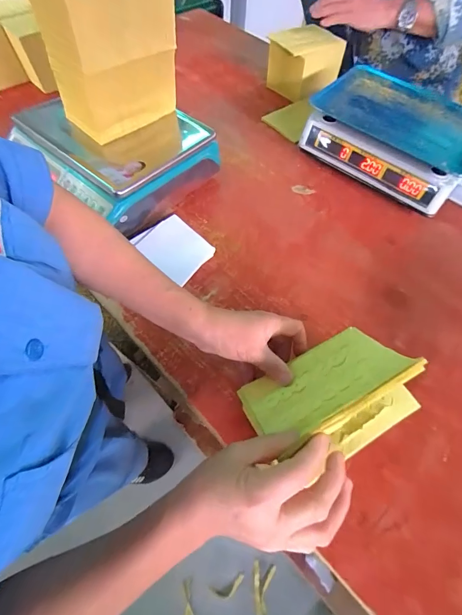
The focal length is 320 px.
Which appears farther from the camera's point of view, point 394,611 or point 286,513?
point 394,611

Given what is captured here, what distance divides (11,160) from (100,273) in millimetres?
125

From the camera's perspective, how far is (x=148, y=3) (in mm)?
432

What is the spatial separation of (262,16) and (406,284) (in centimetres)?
141.9

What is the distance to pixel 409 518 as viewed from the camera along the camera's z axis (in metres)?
0.378

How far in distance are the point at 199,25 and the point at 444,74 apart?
2.400ft

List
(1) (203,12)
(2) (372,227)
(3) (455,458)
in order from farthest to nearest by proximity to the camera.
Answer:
(1) (203,12), (2) (372,227), (3) (455,458)

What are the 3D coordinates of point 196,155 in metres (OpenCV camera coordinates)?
(-0.060, -0.271, 0.562)

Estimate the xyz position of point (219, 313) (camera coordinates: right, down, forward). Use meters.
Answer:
(-0.012, 0.006, 0.365)

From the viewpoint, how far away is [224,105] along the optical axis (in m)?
0.795

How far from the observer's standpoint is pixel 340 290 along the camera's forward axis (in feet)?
1.772

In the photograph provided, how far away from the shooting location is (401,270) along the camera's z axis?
0.562 metres

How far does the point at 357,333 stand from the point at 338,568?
25.3 cm

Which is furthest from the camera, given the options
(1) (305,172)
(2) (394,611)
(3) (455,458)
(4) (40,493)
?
(1) (305,172)

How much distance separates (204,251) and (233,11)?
58.21 inches

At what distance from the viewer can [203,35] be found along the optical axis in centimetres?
91.9

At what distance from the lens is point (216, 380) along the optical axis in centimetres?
45.5

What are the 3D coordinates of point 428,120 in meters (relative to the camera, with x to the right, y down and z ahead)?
(0.403, -0.382, 0.630)

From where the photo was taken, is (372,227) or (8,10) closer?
(372,227)

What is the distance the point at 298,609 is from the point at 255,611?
13.3cm

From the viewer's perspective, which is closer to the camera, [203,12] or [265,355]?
[265,355]

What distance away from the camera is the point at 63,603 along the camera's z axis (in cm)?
28.6

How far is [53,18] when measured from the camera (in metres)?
0.409
